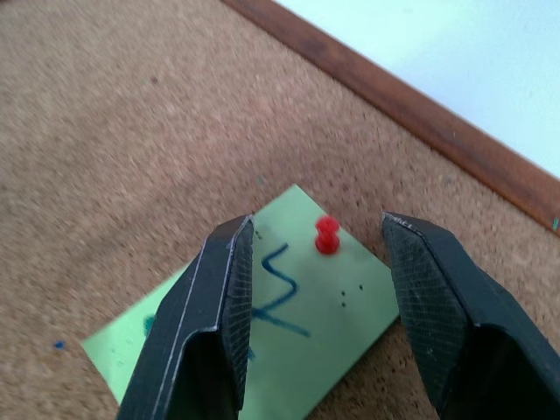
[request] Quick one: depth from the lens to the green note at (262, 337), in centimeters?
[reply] About 9.1 centimeters
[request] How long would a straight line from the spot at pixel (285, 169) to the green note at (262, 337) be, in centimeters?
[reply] About 5.6 centimeters
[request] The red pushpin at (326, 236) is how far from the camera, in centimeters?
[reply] About 10.4 centimeters
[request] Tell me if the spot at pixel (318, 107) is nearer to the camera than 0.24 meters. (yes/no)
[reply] Yes
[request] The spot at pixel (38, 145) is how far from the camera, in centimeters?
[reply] About 13.0 centimeters
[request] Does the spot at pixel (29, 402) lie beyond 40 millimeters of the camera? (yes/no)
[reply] Yes
